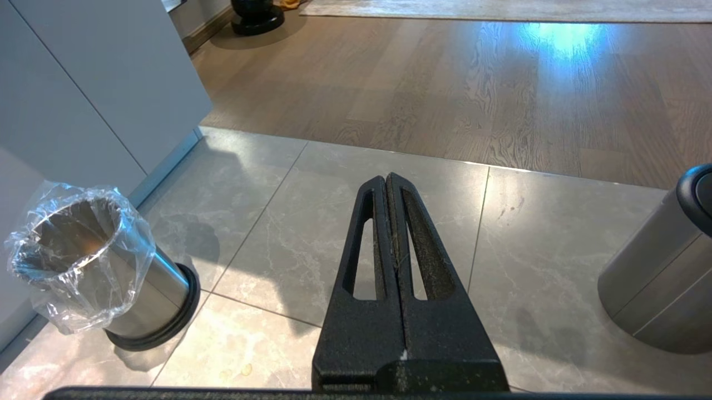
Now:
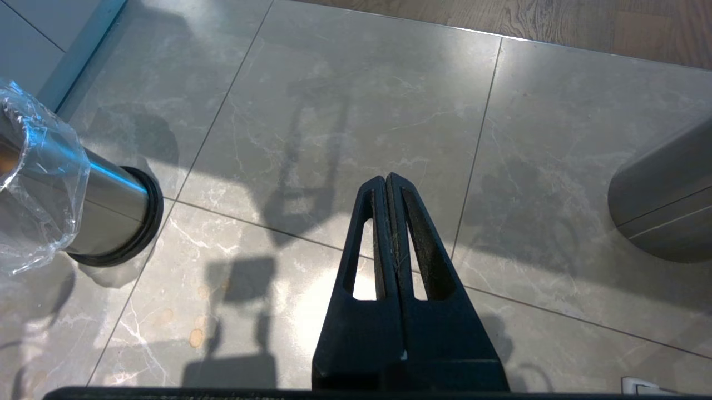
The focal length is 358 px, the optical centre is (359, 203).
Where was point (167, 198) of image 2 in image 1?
[204, 290]
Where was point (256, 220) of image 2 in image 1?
[280, 310]
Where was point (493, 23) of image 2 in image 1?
[481, 156]
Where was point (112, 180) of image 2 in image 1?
[165, 268]
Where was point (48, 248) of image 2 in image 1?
[110, 312]
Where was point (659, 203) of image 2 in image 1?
[638, 289]
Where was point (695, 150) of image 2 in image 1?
[649, 239]
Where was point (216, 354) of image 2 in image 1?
out of view
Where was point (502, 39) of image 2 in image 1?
[489, 167]
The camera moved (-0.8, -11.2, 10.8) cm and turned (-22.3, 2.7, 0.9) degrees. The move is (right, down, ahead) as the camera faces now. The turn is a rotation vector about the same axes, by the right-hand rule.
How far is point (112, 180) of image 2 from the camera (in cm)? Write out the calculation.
Match in image 1: (165, 268)
Lens distortion: small
With the camera's turn undone = (165, 268) rotated by (22.3, -2.7, -0.9) degrees = (142, 130)
Disparity in y = 130 - 180 = -50 px
Pixels from centre = 130 - 203 = -73 px
Depth = (focal length · move down - pixels from centre · move ahead) / disparity = (358 · (-11.2) - (-73) · 10.8) / (-50) = (-4009.6 - (-788.4)) / (-50) = -3221.2 / (-50) = 64.4 cm
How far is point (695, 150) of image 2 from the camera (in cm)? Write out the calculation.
Match in image 1: (649, 239)
Lens distortion: small
With the camera's turn undone = (649, 239) rotated by (22.3, -2.7, -0.9) degrees = (632, 93)
Disparity in x = 632 - 695 = -63 px
Pixels from centre = 632 - 359 = 273 px
Depth = (focal length · move right - pixels from centre · move ahead) / disparity = (358 · (-0.8) - 273 · 10.8) / (-63) = (-286.4 - 2948.4) / (-63) = -3234.8 / (-63) = 51.3 cm
